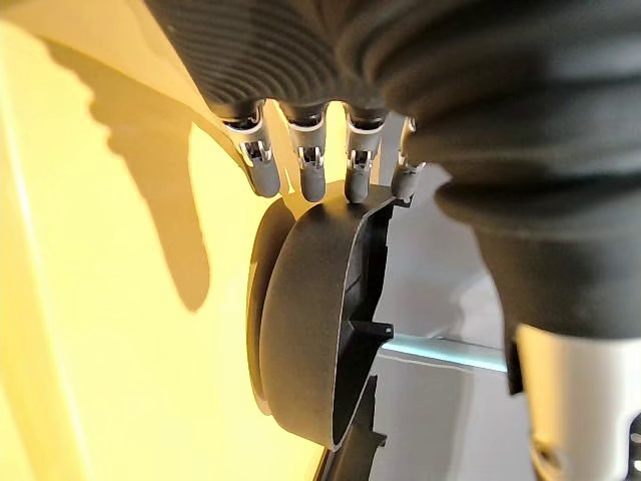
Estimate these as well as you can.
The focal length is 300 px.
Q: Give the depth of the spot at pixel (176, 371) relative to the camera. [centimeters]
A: 10.2 centimeters, roughly.
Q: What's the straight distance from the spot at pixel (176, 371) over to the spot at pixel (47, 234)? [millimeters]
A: 61 millimeters
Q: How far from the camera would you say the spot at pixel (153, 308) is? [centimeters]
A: 9.0 centimeters or so.
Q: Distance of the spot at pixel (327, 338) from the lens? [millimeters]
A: Looks like 146 millimeters.
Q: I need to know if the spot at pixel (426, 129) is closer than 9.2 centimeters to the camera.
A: Yes
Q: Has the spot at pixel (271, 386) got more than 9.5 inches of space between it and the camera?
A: No
